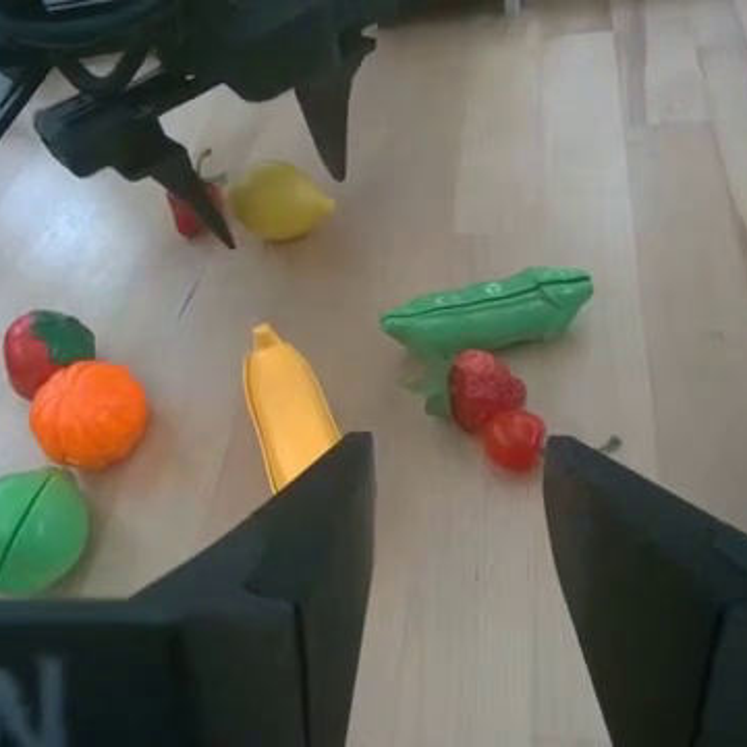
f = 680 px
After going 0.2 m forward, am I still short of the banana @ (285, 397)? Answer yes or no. no
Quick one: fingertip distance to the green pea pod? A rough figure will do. Close to 0.20 m.
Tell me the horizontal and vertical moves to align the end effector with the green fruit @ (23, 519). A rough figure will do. Jog 0.16 m left and 0.09 m down.
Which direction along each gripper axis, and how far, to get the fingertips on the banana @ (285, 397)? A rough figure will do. It's 0.06 m left, 0.05 m down and 0.17 m forward in the gripper's frame.
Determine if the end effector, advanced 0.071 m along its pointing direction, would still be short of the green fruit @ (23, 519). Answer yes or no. yes
